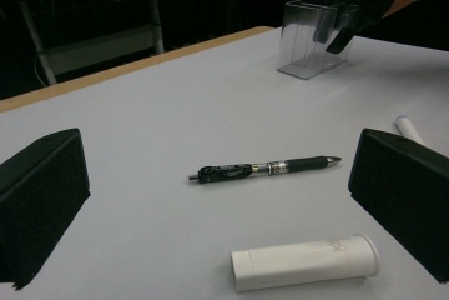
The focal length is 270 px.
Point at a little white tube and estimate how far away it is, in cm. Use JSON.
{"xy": [313, 261], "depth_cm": 16.5}
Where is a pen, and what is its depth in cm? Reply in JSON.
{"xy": [221, 173], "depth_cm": 24.9}
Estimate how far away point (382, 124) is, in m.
0.316
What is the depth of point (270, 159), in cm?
27.7
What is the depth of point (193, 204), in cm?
23.6
